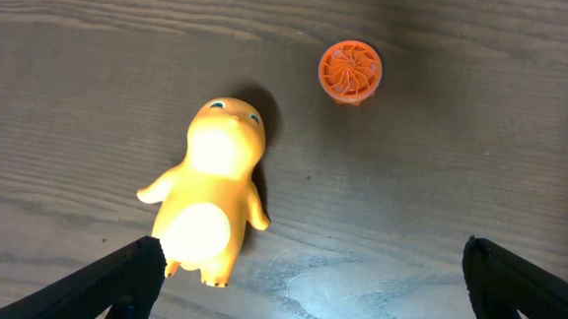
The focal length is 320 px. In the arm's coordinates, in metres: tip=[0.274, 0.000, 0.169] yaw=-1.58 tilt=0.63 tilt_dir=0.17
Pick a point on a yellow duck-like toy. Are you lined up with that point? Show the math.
Yellow duck-like toy: pixel (205, 190)
Going straight down, the gripper lands at: (335, 216)
Error right in the image ≈ -0.089 m
Error up in the image ≈ 0.020 m
Image right, in the arm's axes = (cos(yaw), sin(yaw)) = (cos(-1.58), sin(-1.58)) = (-0.009, -1.000)
Image up, in the arm's axes = (-sin(yaw), cos(yaw)) = (1.000, -0.009)
Move = error right × image right + error up × image up = -0.089 × (-0.009, -1.000) + 0.020 × (1.000, -0.009) = (0.021, 0.089) m
Target = tip + move = (0.274, 0.000) + (0.021, 0.089) = (0.295, 0.089) m
Distance to move = √(0.021² + 0.089²) = 0.091 m
Lined up (within 0.02 m)? 0.091 ≥ 0.02, so no
